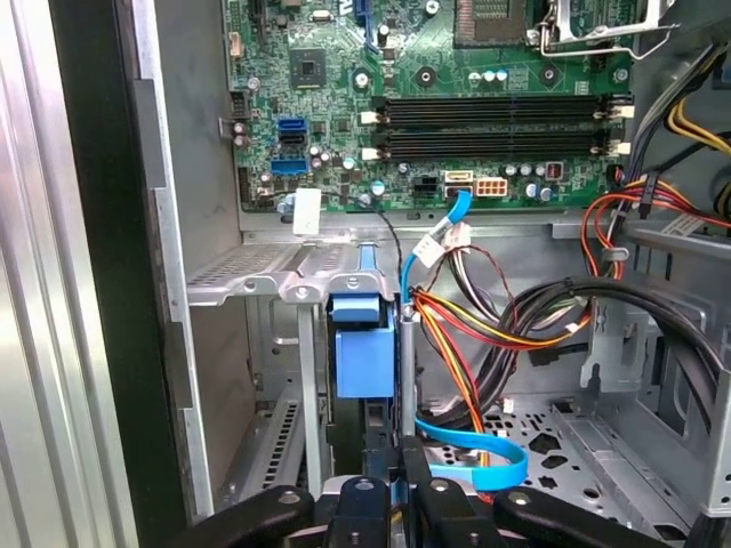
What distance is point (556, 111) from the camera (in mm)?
275

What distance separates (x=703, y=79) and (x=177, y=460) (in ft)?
1.09

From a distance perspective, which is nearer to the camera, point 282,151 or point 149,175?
point 149,175

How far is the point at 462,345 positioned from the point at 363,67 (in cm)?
19.7

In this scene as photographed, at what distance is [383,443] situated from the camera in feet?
0.59

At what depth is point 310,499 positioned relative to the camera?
107 mm

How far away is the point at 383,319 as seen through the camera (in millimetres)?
170

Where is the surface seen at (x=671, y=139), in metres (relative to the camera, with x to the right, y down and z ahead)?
(0.199, -0.091, 0.291)

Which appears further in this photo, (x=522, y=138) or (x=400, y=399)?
(x=522, y=138)

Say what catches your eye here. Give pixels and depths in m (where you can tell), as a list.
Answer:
- light-blue flat cable [500,473]
- disk [367,354]: 0.166 m

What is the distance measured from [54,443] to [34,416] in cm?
1.2

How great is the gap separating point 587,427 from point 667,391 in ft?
0.20

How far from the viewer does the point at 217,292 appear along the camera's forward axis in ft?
0.54

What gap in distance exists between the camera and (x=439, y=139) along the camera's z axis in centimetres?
27.9

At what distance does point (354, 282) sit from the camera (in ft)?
0.52

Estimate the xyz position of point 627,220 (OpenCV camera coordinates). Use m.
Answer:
(0.162, -0.037, 0.277)

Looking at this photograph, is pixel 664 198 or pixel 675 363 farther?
pixel 675 363

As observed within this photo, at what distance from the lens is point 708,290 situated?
0.22 m
